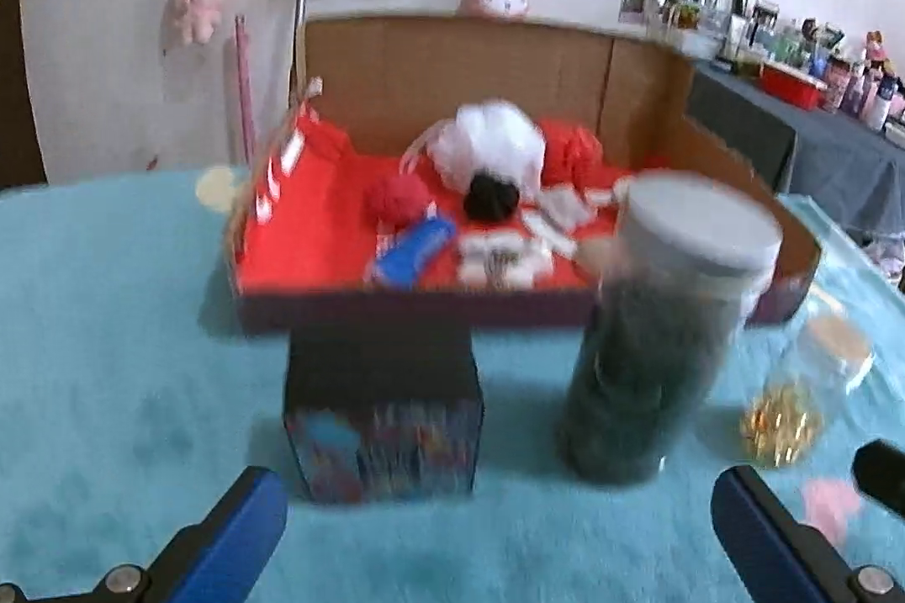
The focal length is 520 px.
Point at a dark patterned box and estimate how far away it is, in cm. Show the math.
Location: (382, 421)
Edges: (282, 417), (484, 407)
Span in pixels = √((484 - 282)² + (417 - 407)²) = 202 px
True span ≈ 6.7 cm
Distance from the camera = focal length · true span / span in pixels = 520 · 6.7 / 202 = 17.2 cm
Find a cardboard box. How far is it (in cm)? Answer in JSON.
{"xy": [463, 55], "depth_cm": 41.9}
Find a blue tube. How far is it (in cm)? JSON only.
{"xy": [415, 253], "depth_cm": 31.6}
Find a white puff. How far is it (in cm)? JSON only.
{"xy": [497, 139], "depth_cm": 38.3}
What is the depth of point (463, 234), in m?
0.37
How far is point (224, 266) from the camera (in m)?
0.32
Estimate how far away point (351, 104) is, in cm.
43.1
